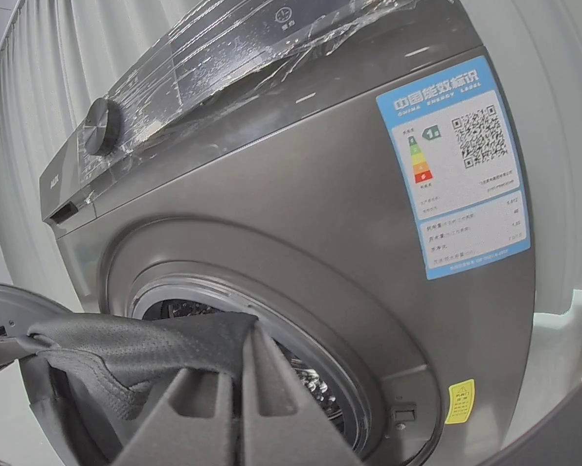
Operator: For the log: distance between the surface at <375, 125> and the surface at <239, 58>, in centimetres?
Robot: 9.4
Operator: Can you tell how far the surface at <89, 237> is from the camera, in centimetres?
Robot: 27.9
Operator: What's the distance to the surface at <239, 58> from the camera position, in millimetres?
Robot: 134
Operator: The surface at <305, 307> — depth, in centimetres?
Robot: 20.6
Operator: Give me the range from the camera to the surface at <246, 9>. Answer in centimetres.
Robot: 12.5
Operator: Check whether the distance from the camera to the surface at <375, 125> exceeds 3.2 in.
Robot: Yes.
